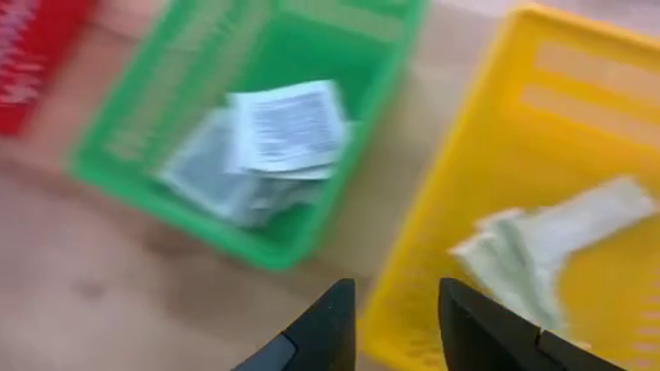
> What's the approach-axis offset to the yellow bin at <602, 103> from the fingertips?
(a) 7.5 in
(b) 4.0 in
(b)
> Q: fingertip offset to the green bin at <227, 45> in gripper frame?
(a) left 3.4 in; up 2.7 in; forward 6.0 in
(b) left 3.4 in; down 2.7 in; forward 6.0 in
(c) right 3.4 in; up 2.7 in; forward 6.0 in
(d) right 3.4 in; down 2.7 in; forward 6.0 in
(a)
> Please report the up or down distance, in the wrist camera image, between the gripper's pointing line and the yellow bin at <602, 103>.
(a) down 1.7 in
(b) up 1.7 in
(b)
